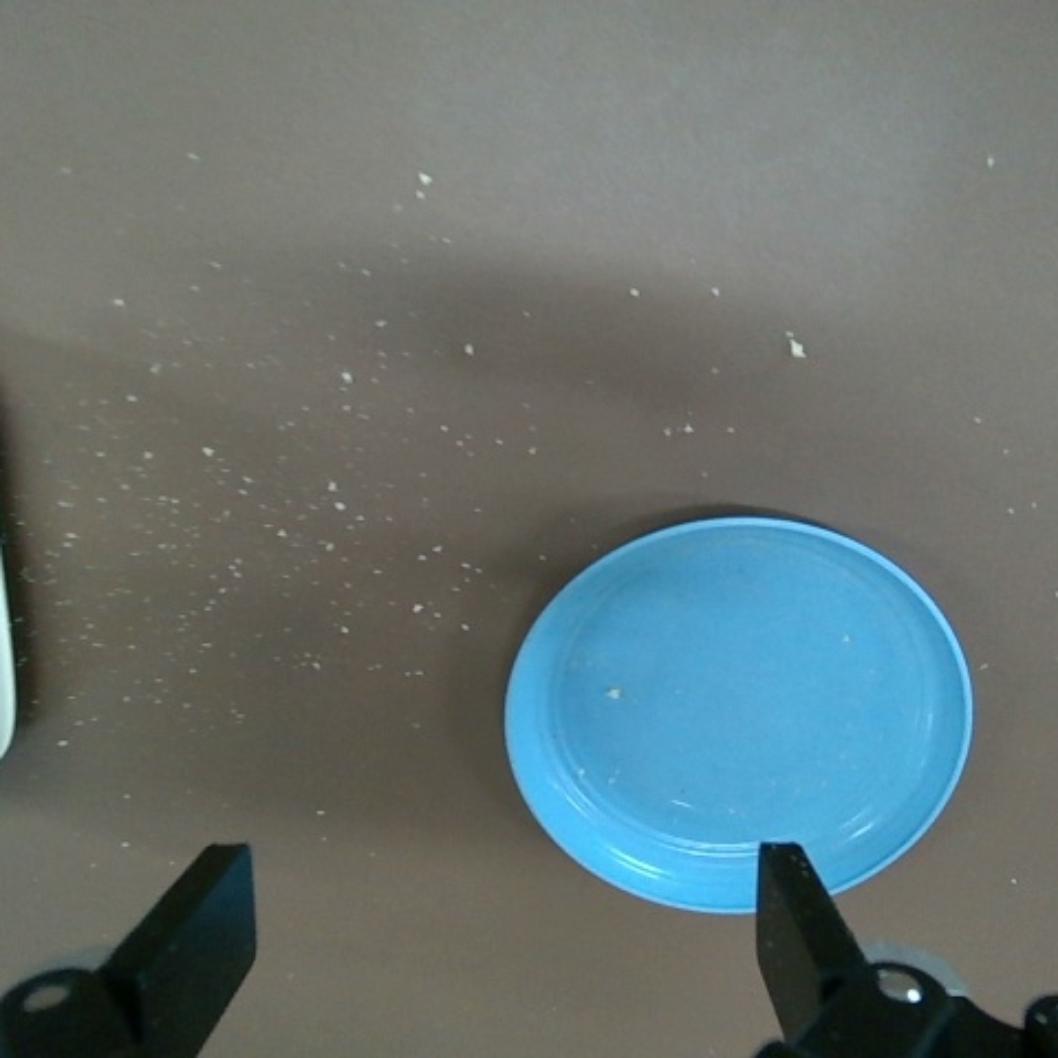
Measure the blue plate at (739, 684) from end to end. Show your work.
Actual span ≈ 19.4 cm
Edges: (508, 715), (970, 715)
Span in the image = 970 - 508 = 462 px
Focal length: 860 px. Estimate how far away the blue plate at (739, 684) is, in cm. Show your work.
Distance from the camera = focal length × actual span / span in the image = 860 × 19.4 / 462 = 36.1 cm
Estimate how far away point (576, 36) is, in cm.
29.8
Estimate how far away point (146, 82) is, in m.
0.31
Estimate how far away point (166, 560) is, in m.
0.38
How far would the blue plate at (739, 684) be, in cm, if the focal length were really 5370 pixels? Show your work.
Distance from the camera = focal length × actual span / span in the image = 5370 × 19.4 / 462 = 225.5 cm
